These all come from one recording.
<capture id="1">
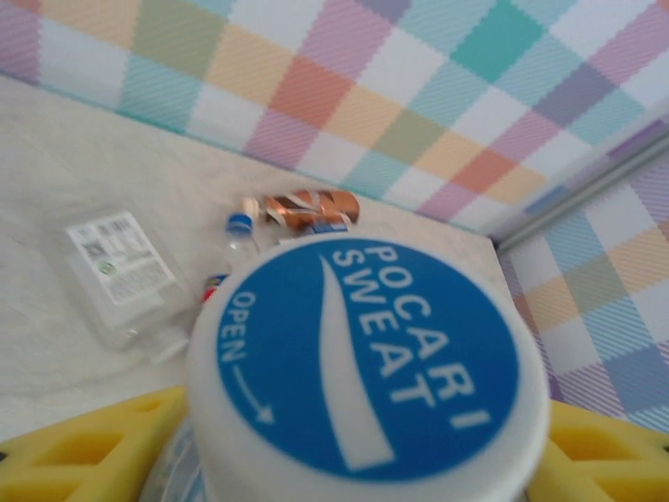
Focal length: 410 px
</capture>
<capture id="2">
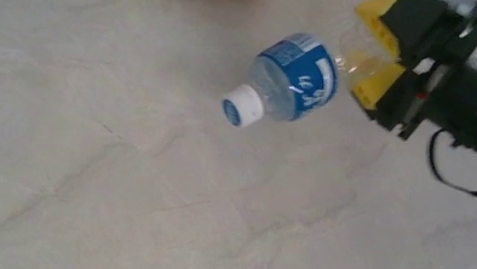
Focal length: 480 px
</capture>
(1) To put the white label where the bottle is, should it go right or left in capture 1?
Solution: right
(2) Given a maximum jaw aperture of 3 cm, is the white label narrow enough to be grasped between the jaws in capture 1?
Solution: no
